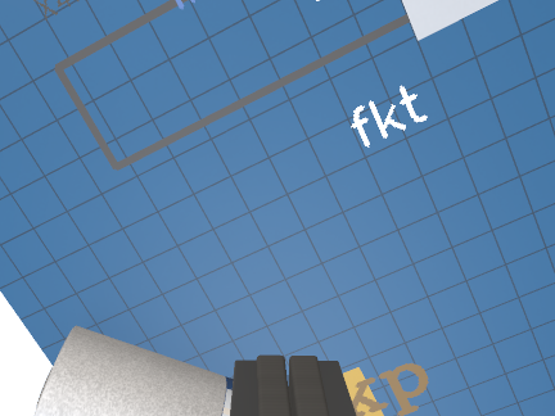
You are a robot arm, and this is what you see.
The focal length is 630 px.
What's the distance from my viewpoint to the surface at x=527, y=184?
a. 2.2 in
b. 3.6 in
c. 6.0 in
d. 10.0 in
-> c
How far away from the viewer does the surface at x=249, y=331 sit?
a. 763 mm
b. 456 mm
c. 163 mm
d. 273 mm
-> c
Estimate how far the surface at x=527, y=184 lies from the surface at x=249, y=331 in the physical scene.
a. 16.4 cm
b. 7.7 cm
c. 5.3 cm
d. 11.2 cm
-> b
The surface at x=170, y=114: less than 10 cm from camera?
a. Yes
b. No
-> b
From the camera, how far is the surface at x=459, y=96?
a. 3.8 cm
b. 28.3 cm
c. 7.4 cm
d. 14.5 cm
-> d
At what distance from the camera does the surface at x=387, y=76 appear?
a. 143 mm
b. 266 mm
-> a
